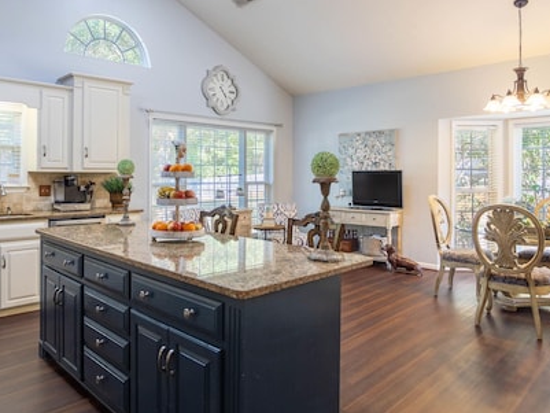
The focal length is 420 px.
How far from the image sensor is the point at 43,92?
4.14 meters

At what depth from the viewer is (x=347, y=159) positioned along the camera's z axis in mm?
6887

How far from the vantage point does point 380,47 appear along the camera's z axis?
5657 mm

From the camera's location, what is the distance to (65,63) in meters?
4.62

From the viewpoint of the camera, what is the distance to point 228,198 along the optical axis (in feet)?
21.9

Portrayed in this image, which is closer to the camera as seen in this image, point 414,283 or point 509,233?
point 509,233

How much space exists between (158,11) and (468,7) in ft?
12.4

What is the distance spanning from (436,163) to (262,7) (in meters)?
3.19

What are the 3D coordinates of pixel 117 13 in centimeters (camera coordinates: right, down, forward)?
(-200, -245, 506)

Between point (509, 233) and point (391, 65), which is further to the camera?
point (391, 65)

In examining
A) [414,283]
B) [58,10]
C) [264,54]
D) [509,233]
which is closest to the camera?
[509,233]

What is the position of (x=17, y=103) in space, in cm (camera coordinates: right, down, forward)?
(-261, -104, 403)

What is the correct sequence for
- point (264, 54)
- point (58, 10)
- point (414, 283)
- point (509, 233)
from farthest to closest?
point (264, 54), point (414, 283), point (58, 10), point (509, 233)

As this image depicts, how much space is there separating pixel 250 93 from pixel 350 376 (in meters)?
5.00

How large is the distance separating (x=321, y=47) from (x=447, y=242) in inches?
122

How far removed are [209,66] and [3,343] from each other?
4.47 metres

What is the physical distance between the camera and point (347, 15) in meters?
5.21

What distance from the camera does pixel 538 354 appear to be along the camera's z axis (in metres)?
3.35

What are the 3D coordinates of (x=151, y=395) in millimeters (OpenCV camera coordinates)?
(-572, 864, 1959)

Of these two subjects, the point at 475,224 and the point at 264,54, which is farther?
the point at 264,54

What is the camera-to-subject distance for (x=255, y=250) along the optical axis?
2.35m

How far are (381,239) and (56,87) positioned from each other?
15.6 feet

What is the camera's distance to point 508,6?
447 cm
